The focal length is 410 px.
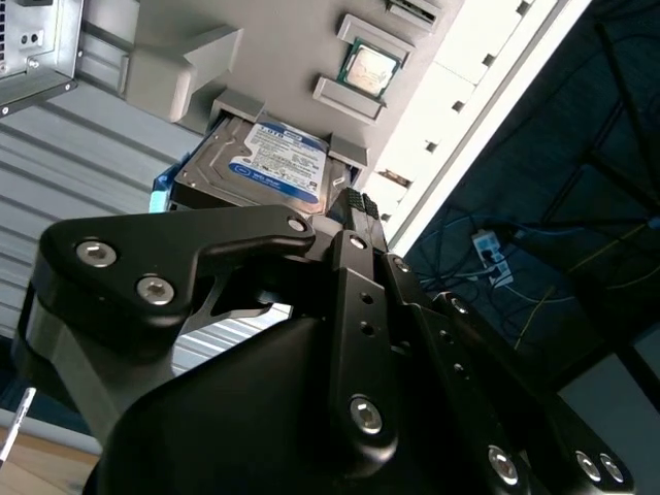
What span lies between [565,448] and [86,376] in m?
0.09

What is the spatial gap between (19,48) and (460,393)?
35.3 cm

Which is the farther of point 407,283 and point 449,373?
point 407,283

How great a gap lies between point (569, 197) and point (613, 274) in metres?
0.38

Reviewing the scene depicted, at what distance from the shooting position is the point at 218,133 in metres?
0.28

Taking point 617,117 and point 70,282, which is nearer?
point 70,282

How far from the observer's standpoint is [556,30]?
302 millimetres

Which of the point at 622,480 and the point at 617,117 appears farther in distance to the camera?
the point at 617,117

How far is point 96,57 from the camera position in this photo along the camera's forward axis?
329 mm

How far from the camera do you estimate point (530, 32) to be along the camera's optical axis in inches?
12.04

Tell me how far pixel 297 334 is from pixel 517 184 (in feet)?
4.26

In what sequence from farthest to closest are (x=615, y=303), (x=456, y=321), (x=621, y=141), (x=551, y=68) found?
(x=615, y=303) > (x=621, y=141) > (x=551, y=68) > (x=456, y=321)

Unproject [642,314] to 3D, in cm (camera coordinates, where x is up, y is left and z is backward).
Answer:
(-25.0, -114.7, -147.2)

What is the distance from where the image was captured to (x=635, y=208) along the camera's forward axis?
1.24 meters

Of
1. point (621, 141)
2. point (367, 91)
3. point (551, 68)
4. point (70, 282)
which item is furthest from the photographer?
point (621, 141)

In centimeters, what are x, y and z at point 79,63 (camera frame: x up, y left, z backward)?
(15.0, 20.5, -33.2)

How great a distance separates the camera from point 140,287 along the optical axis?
0.07m

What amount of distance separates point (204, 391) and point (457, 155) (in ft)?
1.12

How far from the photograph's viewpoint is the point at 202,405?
61 millimetres

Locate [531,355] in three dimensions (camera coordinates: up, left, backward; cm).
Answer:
(-44.1, -81.4, -162.6)

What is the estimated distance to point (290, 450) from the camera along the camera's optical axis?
2.43 inches

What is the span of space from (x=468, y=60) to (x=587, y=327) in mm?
1554

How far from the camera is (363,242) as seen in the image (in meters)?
0.13
